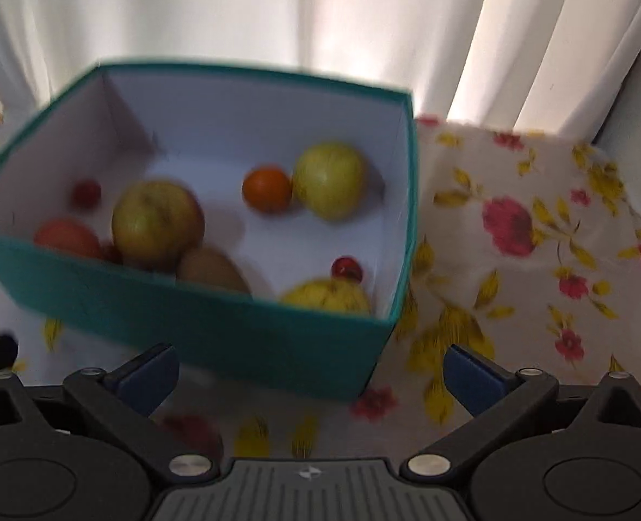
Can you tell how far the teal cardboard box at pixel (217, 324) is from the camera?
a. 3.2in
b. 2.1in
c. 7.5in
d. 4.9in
c. 7.5in
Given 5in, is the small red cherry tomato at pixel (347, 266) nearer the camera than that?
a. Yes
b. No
b. No
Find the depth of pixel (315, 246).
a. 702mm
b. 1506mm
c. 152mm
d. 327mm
d. 327mm
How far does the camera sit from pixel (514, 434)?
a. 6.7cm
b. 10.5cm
a. 6.7cm
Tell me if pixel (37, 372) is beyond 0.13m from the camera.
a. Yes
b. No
a. Yes
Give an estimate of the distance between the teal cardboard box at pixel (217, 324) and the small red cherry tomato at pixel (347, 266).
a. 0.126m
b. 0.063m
a. 0.126m
